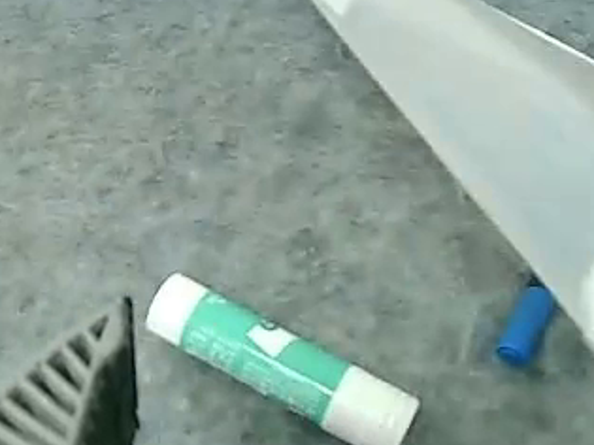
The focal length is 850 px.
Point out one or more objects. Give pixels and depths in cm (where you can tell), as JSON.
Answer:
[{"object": "glue stick", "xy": [278, 362], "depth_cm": 22.3}, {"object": "pouch", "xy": [528, 134]}, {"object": "blue pen", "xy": [528, 313], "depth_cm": 25.3}]

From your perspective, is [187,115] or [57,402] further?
[187,115]

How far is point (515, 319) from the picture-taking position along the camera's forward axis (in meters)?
0.252

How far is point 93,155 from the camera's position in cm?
28.2

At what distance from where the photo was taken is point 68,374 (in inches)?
4.28

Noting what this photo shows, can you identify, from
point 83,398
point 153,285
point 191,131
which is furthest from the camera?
point 191,131

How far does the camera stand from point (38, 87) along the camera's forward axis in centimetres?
29.8

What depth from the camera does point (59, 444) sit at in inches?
3.75

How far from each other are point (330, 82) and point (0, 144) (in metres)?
0.118

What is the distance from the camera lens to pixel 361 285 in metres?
0.260

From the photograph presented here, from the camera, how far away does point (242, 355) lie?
0.737 ft

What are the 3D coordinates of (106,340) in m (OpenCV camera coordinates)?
(-0.026, 0.016, 0.113)

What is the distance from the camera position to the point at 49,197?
0.890 feet

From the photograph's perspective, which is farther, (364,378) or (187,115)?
(187,115)

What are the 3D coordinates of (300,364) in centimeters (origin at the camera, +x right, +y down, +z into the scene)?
(0.1, 3.7, 22.3)

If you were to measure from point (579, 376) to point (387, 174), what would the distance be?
85 millimetres

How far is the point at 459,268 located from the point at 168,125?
0.354 feet

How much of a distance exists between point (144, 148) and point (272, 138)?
4.4 centimetres
